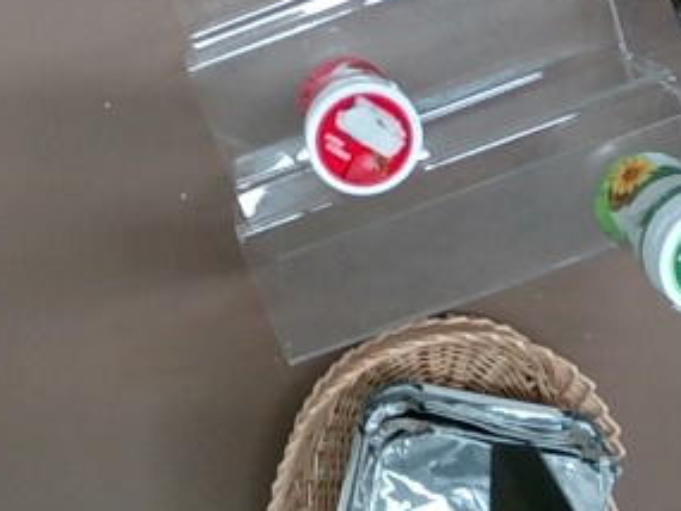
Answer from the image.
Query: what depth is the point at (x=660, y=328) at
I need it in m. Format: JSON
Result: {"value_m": 0.657}
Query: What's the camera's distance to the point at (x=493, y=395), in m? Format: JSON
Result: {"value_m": 0.625}
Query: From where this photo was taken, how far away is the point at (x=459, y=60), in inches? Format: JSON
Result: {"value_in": 22.9}
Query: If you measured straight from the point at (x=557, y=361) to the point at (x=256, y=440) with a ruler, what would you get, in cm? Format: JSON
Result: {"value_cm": 20.9}
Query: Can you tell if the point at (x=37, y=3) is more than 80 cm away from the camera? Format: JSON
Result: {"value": false}
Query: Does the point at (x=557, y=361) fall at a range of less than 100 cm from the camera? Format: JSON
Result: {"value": true}
